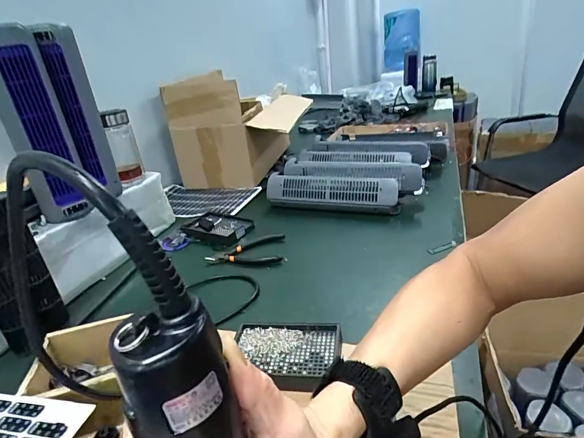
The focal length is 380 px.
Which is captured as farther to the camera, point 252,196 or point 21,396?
point 252,196

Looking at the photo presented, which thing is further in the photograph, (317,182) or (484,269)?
(317,182)

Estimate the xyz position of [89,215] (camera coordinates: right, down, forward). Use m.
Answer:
(-0.357, -0.006, 0.668)

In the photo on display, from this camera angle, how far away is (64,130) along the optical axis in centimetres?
62.8

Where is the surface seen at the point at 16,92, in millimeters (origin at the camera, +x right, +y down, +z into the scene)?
(-414, -189, 569)

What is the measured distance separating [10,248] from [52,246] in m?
0.101

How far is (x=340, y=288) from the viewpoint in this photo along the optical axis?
2.024 feet

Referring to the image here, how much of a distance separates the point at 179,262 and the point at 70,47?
40.9cm

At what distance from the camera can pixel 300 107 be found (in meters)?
1.273

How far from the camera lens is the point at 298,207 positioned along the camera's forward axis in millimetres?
879

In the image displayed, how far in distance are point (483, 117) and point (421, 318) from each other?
250.9cm

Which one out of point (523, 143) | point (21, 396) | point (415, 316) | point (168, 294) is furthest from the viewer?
point (523, 143)

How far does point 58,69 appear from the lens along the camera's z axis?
62.2cm

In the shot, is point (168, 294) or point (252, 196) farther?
point (252, 196)

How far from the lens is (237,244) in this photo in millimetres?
744

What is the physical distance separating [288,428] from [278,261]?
50.0 cm

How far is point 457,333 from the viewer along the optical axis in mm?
295

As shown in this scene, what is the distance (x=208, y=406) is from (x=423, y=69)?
2.821 m

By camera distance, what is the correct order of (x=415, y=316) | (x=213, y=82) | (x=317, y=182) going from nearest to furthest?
(x=415, y=316) < (x=317, y=182) < (x=213, y=82)

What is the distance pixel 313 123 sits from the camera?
5.405 feet

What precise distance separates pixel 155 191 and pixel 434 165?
2.361 feet

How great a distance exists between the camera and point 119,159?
80.3cm

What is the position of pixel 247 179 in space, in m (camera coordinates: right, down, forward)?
(-0.135, -0.122, 1.166)
